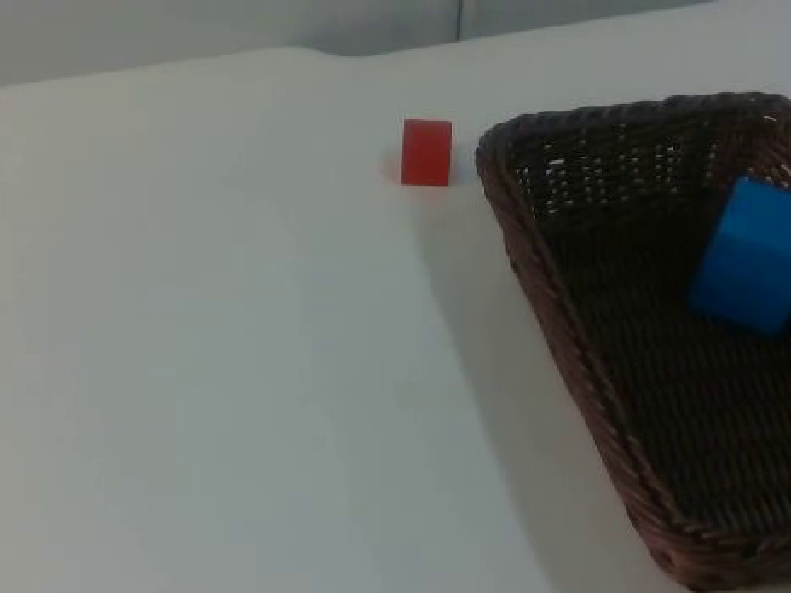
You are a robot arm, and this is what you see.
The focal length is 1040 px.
If told to leave out the narrower object, which of the small blue block seen at x=769, y=246 or the small red block seen at x=428, y=140 would you keep?
the small blue block
If this picture were rotated 90 degrees clockwise, which of the small blue block seen at x=769, y=246 or the wicker weave seen at x=739, y=438 would be further left?
the wicker weave
If one arm comes in from the left edge of the photo and another from the right, which arm is nearer to the small blue block seen at x=769, y=246, right or left?
right
If this photo were mirrored left-to-right, would the small blue block seen at x=769, y=246 then appear to the left of the small red block seen at x=428, y=140?
yes
Standing equally far from each, which of the small red block seen at x=428, y=140 or the small blue block seen at x=769, y=246 would call for the longer focal length to fill the shot?
the small red block
Suppose someone rolled the small red block seen at x=428, y=140 directly at the wicker weave seen at x=739, y=438. Would it head toward the right or left of the photo?
right
